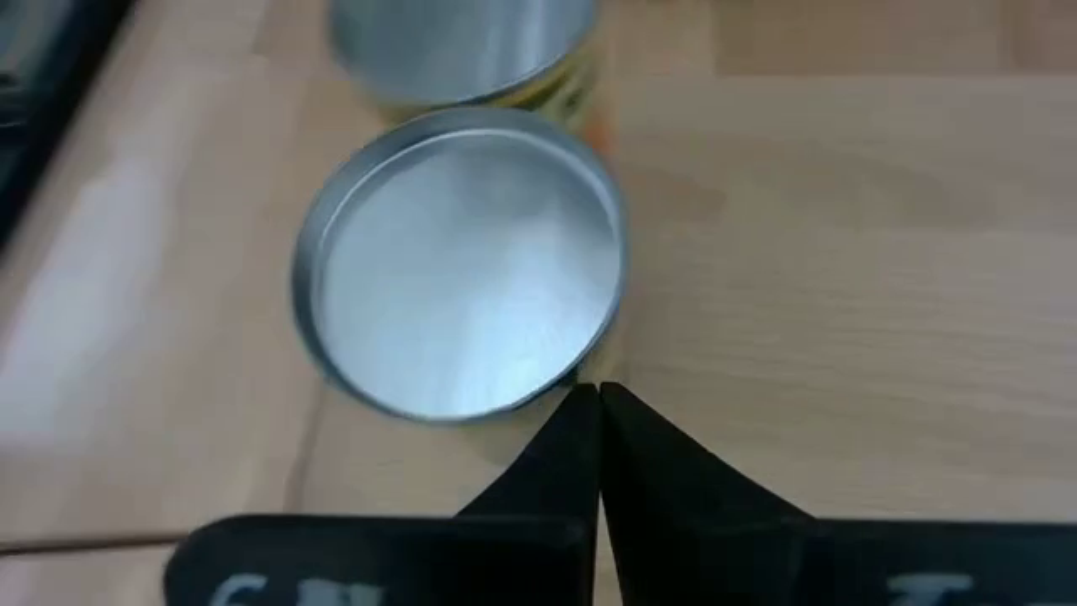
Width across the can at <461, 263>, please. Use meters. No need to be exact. around 0.08 m
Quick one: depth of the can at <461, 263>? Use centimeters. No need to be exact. around 12 cm
